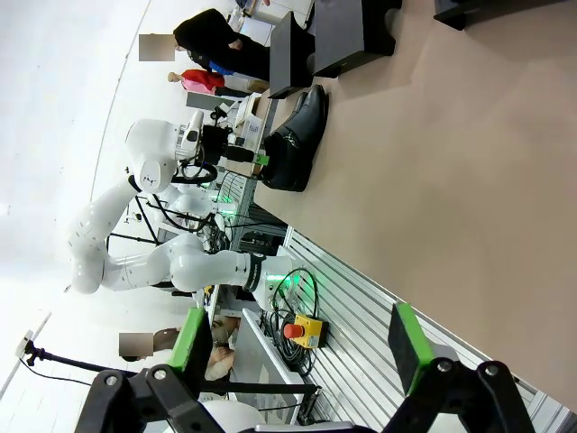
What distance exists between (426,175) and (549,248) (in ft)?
0.673

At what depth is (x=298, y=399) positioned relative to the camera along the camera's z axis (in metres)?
0.768

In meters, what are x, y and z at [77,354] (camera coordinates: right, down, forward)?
(-2.102, 1.299, 2.571)

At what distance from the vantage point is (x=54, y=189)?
399.2 centimetres

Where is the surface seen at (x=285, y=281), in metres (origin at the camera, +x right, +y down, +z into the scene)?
(-0.012, 0.190, 1.041)

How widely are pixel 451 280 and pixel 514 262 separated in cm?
8.6

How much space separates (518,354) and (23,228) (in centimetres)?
562.2

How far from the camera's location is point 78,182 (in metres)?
4.123

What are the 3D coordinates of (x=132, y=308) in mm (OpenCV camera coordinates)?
(-2028, 1099, 3787)

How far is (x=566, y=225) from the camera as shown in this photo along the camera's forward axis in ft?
0.707

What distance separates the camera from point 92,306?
3467mm

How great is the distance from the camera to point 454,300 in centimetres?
32.6

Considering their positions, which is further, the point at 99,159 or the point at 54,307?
the point at 99,159

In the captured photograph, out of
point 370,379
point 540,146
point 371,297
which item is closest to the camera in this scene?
point 540,146

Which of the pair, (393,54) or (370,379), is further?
(370,379)

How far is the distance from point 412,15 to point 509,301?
500 millimetres

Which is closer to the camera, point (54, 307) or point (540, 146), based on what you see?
point (540, 146)

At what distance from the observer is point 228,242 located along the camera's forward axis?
2.189 m

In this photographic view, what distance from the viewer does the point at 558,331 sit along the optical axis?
0.661 ft

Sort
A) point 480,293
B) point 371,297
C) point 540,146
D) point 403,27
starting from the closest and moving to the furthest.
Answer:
point 540,146 → point 480,293 → point 403,27 → point 371,297

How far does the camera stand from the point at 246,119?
2094mm

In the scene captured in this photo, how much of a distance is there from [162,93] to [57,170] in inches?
78.95

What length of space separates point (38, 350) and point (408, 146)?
0.766m
